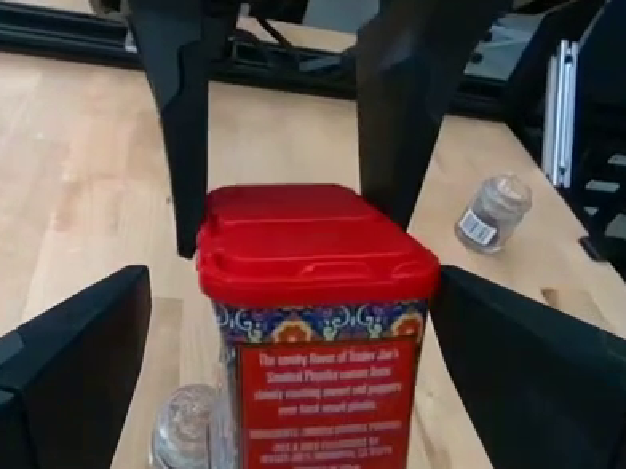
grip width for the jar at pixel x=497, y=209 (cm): 4
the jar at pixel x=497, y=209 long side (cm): 7
